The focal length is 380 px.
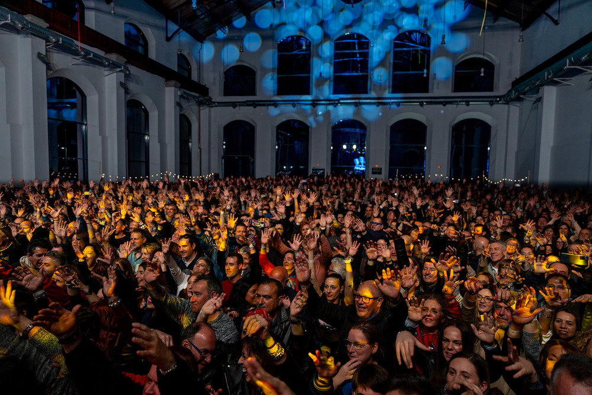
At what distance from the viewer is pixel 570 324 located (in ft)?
9.97

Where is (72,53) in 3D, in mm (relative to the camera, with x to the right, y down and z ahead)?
(-8311, -5372, 14008)

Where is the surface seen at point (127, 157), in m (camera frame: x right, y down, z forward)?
(-7.94, -1.90, 17.75)

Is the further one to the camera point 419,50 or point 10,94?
point 419,50

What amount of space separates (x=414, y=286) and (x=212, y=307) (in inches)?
82.5

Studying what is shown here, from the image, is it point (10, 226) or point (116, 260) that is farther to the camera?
point (10, 226)

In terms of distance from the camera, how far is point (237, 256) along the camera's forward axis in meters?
4.55

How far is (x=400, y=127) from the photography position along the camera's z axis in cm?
2447

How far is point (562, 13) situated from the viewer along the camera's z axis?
15984 millimetres

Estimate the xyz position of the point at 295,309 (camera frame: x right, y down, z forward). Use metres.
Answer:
(0.00, 0.98, 3.31)

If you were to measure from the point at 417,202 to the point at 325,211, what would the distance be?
8.64 ft

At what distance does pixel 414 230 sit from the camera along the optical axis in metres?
6.58

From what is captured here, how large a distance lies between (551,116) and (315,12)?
1484 centimetres

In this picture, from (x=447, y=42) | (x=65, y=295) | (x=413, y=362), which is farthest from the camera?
(x=447, y=42)

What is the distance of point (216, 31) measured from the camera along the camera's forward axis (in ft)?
81.1

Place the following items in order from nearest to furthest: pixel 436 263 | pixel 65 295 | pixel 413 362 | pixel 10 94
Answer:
pixel 413 362 → pixel 65 295 → pixel 436 263 → pixel 10 94

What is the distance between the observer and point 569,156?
15328 millimetres

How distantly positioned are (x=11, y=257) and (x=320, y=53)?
2169cm

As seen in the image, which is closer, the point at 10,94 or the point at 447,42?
the point at 10,94

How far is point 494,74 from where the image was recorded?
22172mm

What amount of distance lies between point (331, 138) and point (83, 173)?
48.7 feet

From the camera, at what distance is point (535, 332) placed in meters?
3.00

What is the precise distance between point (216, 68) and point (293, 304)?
2468 cm
